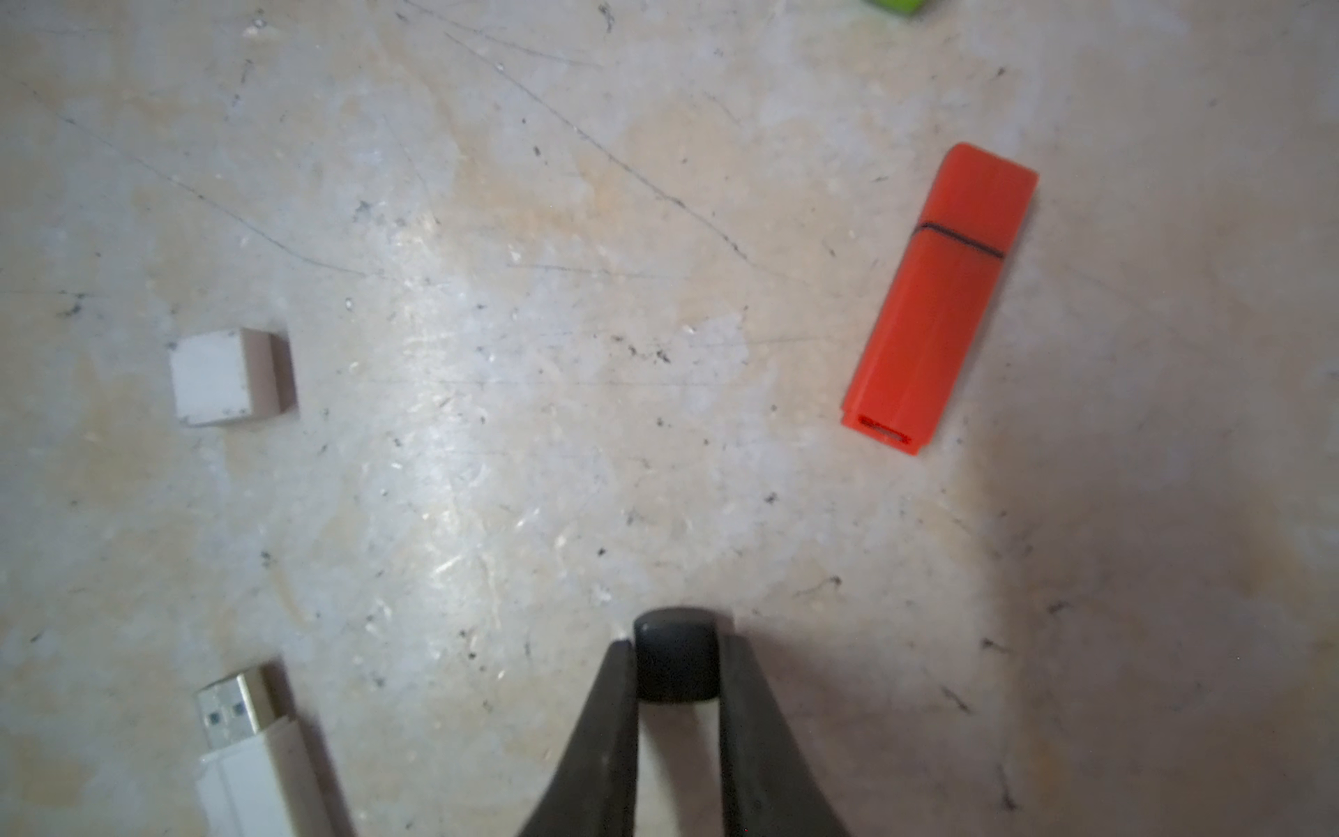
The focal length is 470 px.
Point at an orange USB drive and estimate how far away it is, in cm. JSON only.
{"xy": [983, 187], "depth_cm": 9.0}
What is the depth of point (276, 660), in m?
0.105
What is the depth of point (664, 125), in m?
0.100
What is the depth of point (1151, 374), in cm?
9.5
